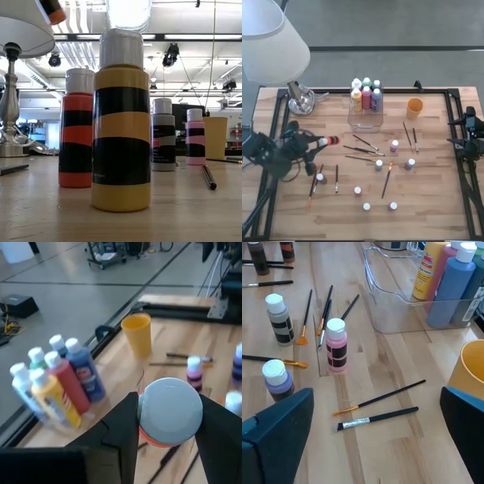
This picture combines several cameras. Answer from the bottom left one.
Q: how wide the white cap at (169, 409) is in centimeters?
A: 2.6 centimeters
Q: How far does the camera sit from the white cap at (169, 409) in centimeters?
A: 8.8 centimeters
